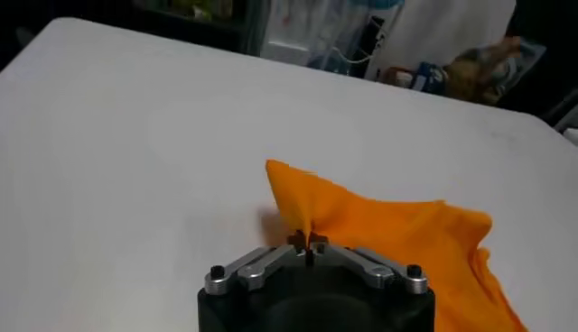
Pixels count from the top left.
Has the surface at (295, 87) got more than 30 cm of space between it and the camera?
Yes
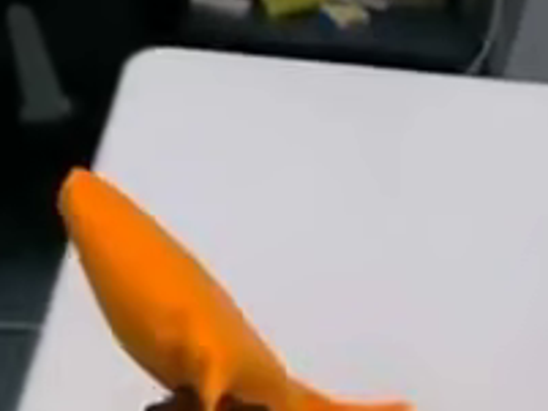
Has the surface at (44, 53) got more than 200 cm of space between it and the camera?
No
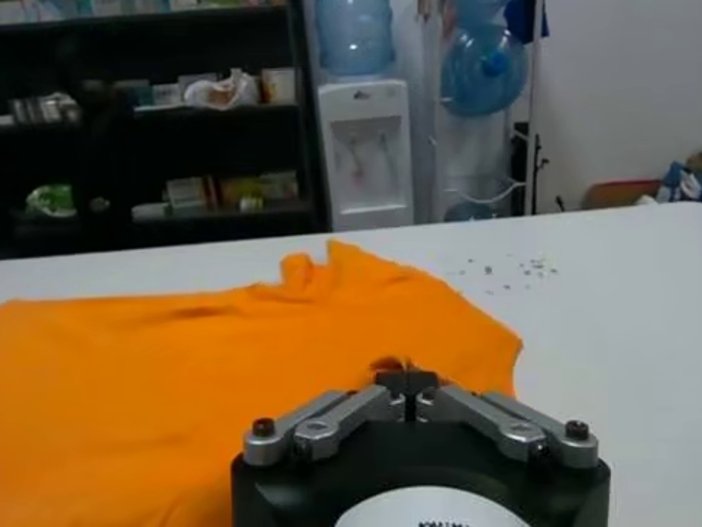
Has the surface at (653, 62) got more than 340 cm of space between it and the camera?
No
